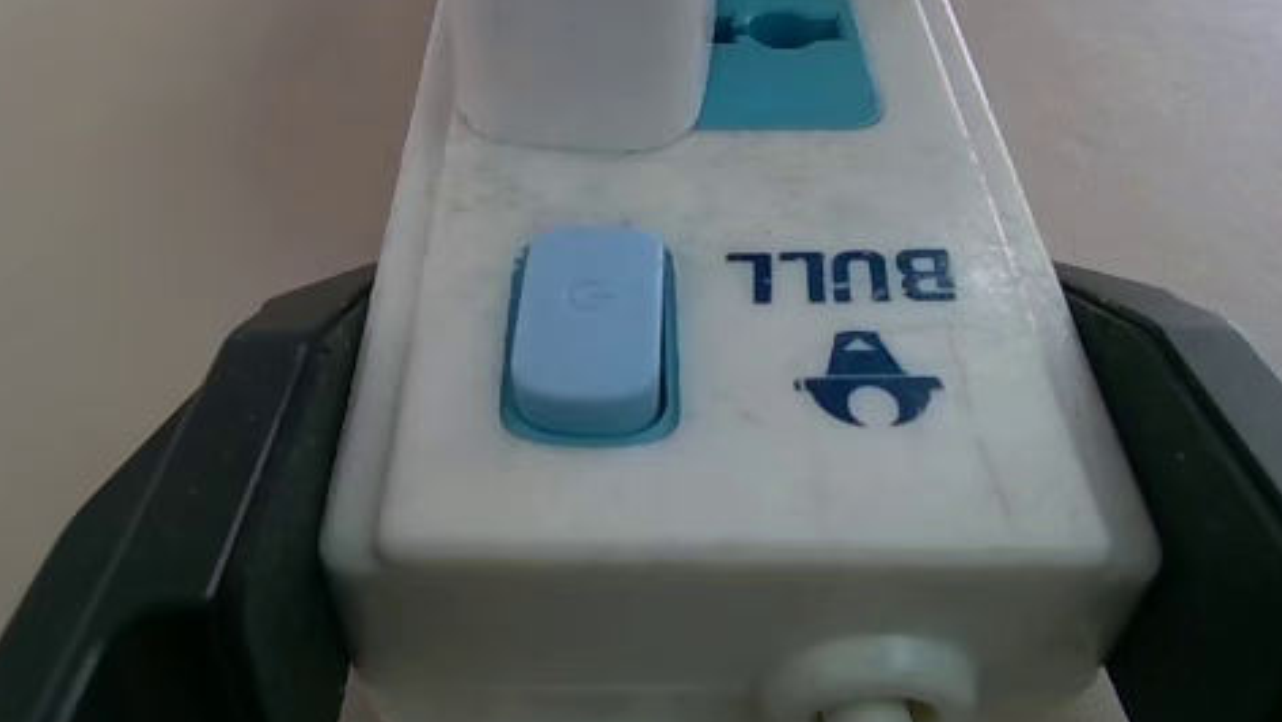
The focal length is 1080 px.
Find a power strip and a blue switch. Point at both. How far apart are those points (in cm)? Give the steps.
Power strip: at (813, 378), depth ≈ 8.1 cm
Blue switch: at (590, 337), depth ≈ 8.0 cm
Gap in the image plane ≈ 1.7 cm
Depth gap = 8.1 − 8.0 = 0.1 cm
Distance = √(gap in the image plane² + depth gap²) = √(1.7² + 0.1²) = 1.7 cm
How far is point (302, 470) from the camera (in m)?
0.071
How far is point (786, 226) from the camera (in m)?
0.093
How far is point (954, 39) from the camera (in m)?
0.113
